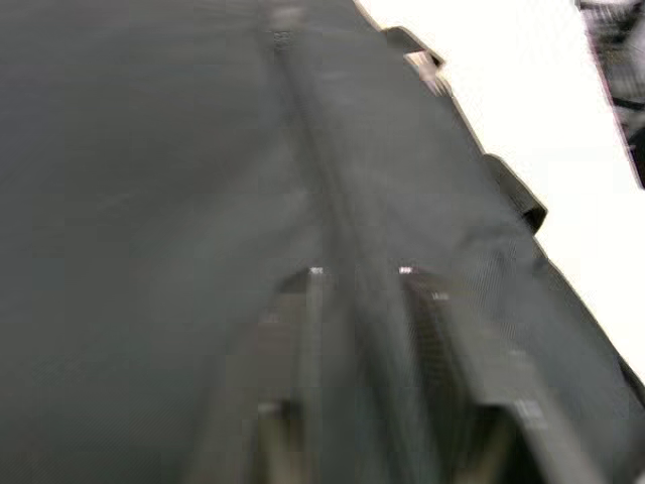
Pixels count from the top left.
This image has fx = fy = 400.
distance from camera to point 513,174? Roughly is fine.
0.22 meters or so.
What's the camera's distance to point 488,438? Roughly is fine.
Roughly 0.06 meters.
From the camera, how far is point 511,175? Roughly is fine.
Depth: 0.22 meters.
